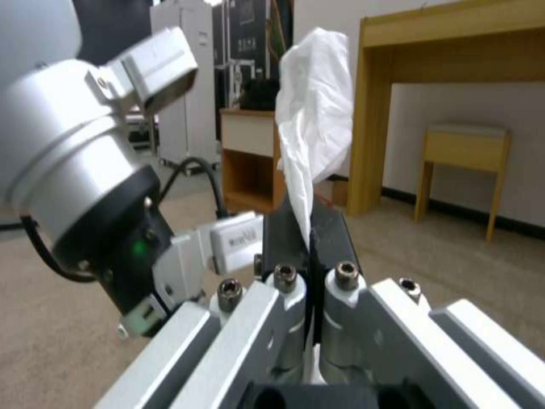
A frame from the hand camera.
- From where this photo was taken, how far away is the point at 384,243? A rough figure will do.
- ~4 feet
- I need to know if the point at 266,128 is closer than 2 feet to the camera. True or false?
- false
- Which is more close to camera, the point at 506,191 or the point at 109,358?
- the point at 109,358
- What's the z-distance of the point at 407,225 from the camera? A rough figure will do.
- ~5 feet
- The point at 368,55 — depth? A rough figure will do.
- ~5 feet
